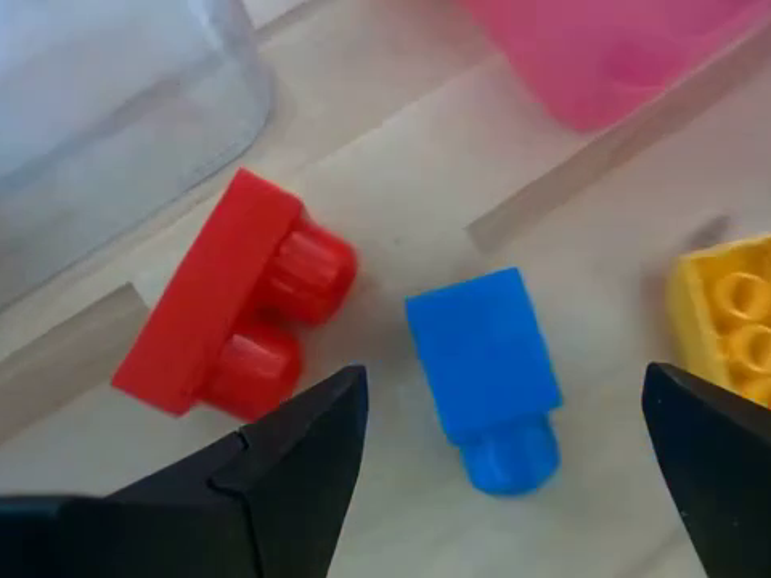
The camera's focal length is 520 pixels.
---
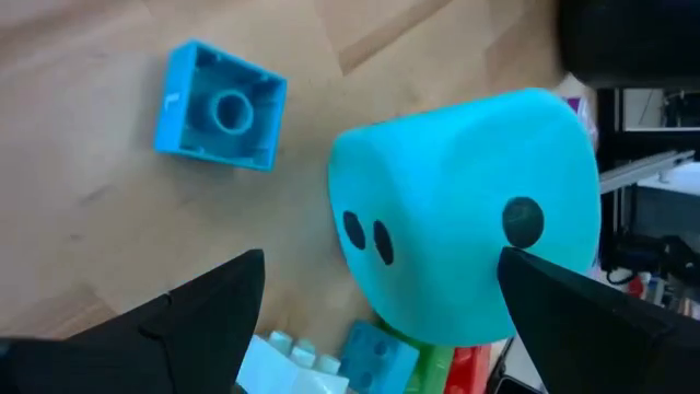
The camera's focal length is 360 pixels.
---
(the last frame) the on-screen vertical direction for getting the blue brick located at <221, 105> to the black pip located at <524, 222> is down
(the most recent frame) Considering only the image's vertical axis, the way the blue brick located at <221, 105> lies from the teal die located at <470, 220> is up.
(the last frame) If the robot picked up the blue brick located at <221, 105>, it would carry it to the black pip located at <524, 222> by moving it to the right in the frame.
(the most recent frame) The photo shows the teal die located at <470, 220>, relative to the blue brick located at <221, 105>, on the right.
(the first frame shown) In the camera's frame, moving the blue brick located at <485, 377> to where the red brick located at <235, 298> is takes 6 cm to the left, 2 cm up and 0 cm back.
